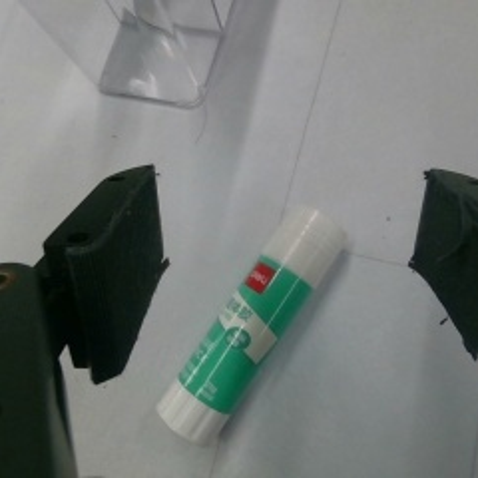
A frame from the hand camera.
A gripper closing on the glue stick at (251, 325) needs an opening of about 2.3 centimeters.
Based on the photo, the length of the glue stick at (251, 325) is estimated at 9.7 centimeters.
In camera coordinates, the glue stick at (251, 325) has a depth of 15.6 centimeters.
